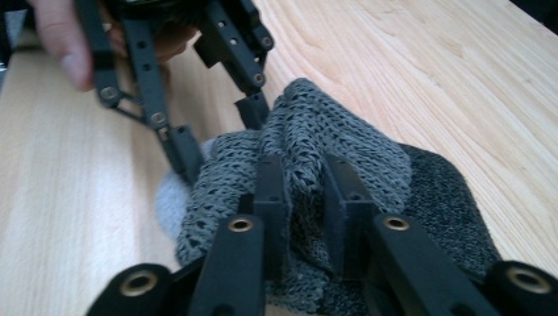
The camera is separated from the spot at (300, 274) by 0.10 meters.
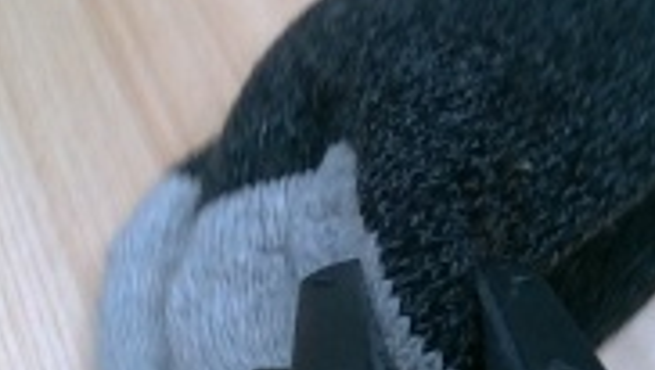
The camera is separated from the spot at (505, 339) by 0.08 meters.
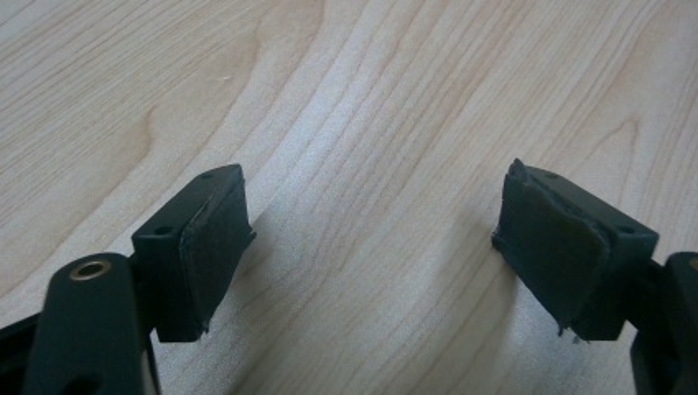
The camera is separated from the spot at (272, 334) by 0.09 meters.
